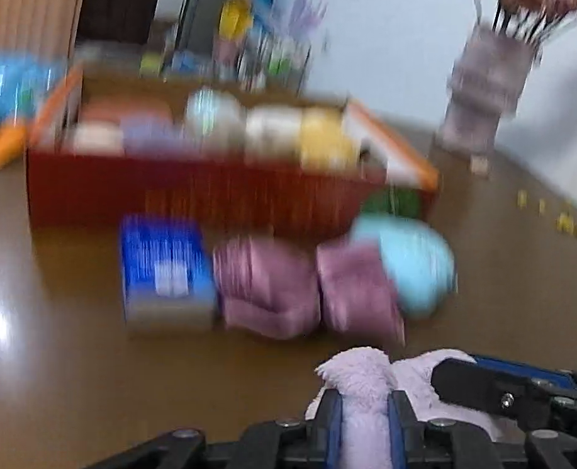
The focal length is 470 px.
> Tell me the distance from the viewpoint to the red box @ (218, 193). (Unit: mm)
330 millimeters.
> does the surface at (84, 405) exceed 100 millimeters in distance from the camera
Yes.
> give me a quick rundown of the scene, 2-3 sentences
A dark red open box filled with blurry, mostly pastel and yellow items sits on a brown tabletop. In front of it are a blue and white block-like item, some mauve folded fabric and a rounded light blue item. A pale lilac fluffy item is at the black gripper in the foreground.
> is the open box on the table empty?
No, it has several items in it.
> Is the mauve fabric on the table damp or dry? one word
Unknown
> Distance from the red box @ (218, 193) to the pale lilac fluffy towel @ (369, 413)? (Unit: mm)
227 millimeters.
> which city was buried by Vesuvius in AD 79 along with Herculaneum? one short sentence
Pompeii was buried by the eruption.
